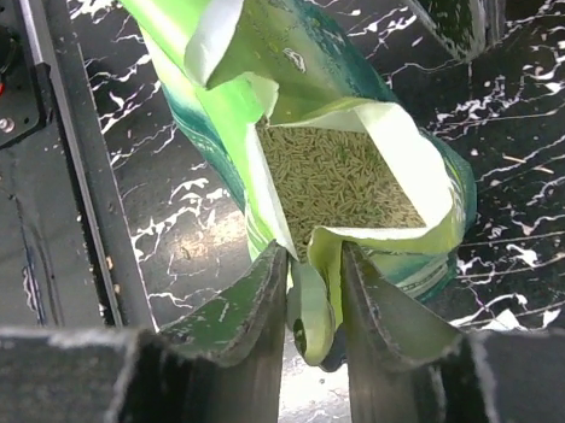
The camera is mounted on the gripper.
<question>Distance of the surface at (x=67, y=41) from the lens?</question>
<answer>19.4 inches.</answer>
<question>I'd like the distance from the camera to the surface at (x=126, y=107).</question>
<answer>17.8 inches.</answer>
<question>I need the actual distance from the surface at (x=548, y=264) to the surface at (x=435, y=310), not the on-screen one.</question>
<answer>3.3 inches.</answer>
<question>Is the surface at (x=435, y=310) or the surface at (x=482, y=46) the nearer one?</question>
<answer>The surface at (x=482, y=46).</answer>
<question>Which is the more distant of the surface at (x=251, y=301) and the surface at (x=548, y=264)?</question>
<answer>The surface at (x=548, y=264).</answer>
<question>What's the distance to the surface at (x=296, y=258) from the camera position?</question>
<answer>5.3 inches.</answer>
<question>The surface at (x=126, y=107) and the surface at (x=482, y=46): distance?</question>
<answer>14.7 inches.</answer>
